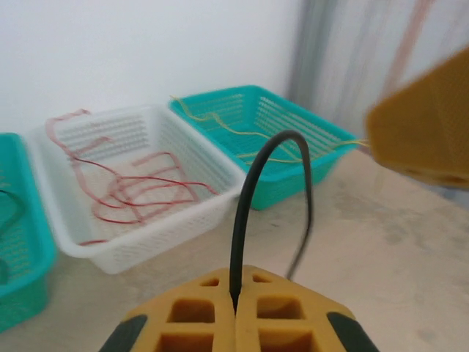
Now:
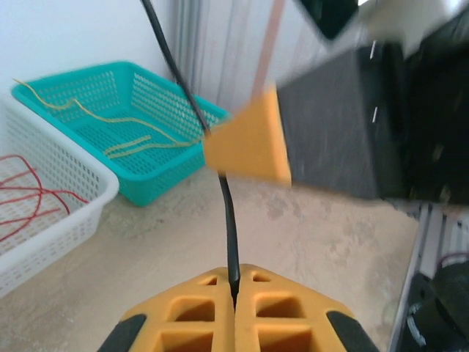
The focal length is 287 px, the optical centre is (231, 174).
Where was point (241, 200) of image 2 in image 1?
[356, 220]
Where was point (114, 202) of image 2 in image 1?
[235, 202]
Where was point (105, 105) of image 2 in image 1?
[233, 122]
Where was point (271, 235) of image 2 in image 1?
[387, 260]
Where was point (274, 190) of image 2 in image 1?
[392, 216]
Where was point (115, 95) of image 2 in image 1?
[241, 114]
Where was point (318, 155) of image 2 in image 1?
out of view
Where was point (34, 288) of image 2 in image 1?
[169, 259]
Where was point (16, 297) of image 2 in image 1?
[156, 262]
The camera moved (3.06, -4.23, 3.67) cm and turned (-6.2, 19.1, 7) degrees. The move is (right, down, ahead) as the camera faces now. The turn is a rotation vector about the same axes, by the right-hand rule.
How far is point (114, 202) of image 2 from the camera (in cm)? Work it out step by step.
Match in image 1: (235, 202)
Lens distortion: small
With the camera's turn undone = (235, 202) rotated by (6.2, -19.1, -7) degrees = (138, 177)
Parallax in y = 177 - 202 = -25 px
Pixels from centre = 177 - 174 = 3 px
Depth = (focal length · move down - pixels from centre · move ahead) / parallax = (287 · (-4.23) - 3 · 3.67) / (-25) = (-1214.01 - 11.01) / (-25) = -1225.02 / (-25) = 49.0 cm
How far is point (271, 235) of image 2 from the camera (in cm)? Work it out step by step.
Match in image 1: (387, 260)
Lens distortion: small
With the camera's turn undone = (387, 260) rotated by (6.2, -19.1, -7) degrees = (283, 208)
Parallax in y = 208 - 235 = -27 px
Pixels from centre = 208 - 174 = 34 px
Depth = (focal length · move down - pixels from centre · move ahead) / parallax = (287 · (-4.23) - 34 · 3.67) / (-27) = (-1214.01 - 124.78) / (-27) = -1338.79 / (-27) = 49.6 cm
